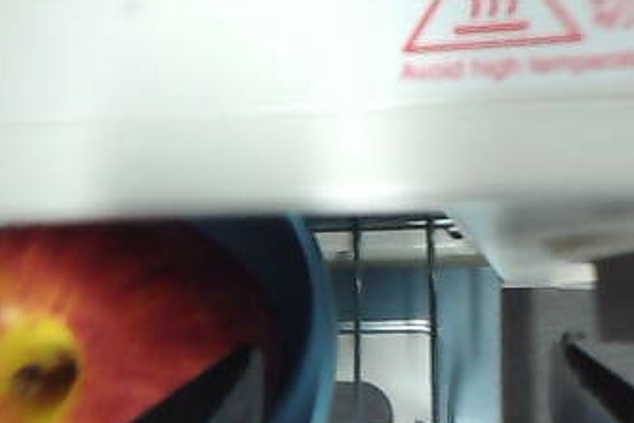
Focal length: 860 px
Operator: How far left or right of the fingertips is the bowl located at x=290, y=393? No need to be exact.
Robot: 26 mm to the left.
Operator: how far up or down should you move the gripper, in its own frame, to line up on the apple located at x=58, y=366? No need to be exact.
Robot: 18 mm down.
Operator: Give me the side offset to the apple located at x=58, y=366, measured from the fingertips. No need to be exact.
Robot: 69 mm to the left.
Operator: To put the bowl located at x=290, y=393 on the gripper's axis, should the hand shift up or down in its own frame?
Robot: Down.
